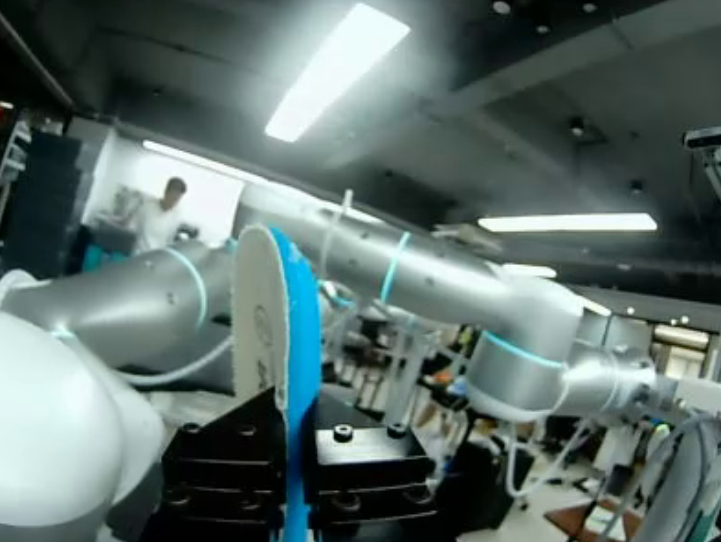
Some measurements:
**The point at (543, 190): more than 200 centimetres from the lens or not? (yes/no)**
yes

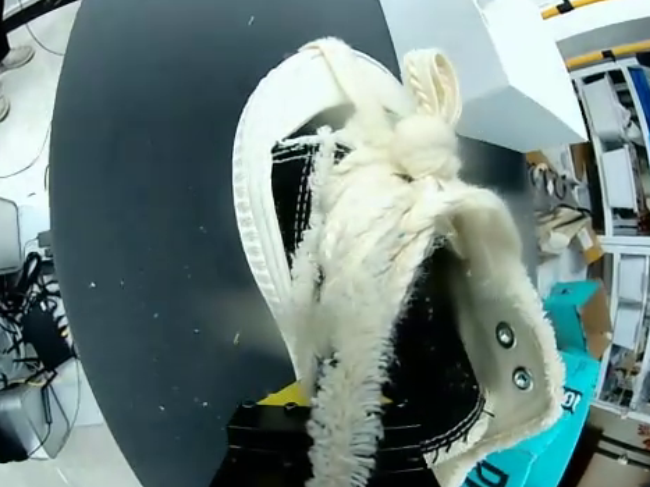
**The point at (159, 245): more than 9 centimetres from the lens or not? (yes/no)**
yes

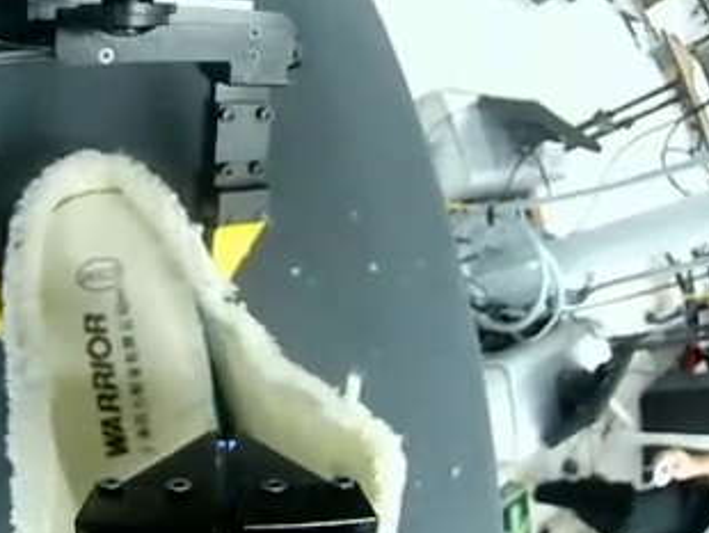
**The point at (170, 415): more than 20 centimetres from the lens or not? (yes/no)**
no

